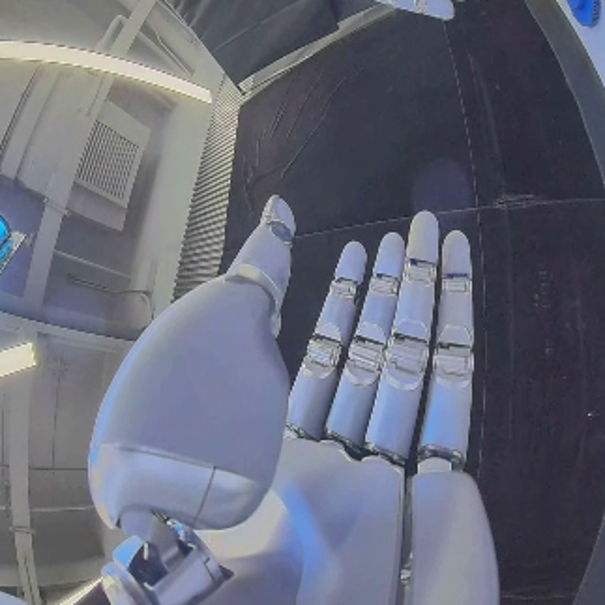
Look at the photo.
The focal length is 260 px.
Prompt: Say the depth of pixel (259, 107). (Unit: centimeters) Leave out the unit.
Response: 115.4

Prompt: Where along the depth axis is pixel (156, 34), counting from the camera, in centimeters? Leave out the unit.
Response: 152.4

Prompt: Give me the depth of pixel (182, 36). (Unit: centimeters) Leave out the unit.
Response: 168.3

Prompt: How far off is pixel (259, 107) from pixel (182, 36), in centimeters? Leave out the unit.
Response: 154.5

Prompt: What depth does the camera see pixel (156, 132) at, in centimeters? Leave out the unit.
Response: 178.6

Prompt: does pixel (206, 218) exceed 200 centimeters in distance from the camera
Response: No.

